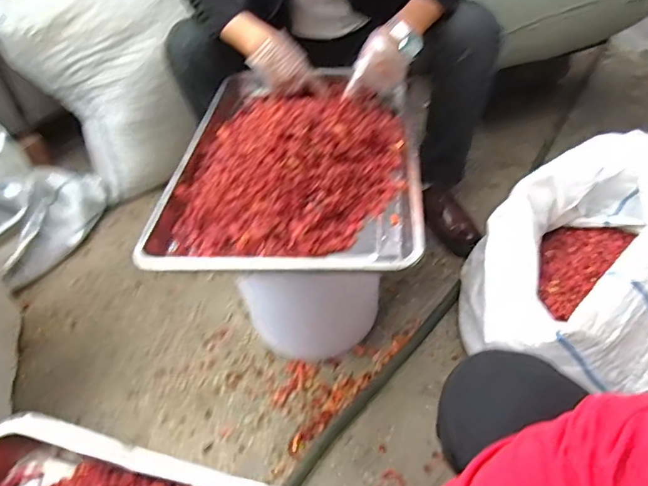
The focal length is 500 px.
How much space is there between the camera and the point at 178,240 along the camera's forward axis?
0.763m

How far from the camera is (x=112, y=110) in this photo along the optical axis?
4.468 feet

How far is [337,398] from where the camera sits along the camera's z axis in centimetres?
94.6

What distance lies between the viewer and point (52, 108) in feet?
5.277

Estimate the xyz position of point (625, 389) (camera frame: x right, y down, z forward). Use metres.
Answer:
(0.418, 0.202, 0.694)

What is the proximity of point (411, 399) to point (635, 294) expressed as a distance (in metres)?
0.433

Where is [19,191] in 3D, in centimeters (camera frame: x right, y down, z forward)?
(-75.4, -12.8, 124.7)

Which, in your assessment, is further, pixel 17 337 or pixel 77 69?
pixel 77 69

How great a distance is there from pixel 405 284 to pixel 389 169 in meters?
0.377

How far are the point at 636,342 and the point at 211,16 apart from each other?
0.962 metres

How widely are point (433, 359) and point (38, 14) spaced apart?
3.955 feet

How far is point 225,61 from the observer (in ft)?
3.393

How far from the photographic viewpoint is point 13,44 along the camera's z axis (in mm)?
1254

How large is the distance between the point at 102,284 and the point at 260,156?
71.4cm

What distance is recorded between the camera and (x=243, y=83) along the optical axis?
1.057m

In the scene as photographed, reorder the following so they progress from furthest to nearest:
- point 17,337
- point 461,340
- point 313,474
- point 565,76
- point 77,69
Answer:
point 565,76, point 77,69, point 17,337, point 461,340, point 313,474

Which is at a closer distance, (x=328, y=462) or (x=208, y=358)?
(x=328, y=462)

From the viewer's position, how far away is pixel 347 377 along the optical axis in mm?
970

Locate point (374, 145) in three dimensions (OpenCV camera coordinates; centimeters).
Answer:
(8.7, -16.7, 86.2)

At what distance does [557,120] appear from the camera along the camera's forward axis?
1673 mm

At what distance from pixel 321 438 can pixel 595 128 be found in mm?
1121

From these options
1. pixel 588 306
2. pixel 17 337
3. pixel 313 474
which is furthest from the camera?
pixel 17 337

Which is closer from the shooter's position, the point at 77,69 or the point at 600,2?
the point at 77,69
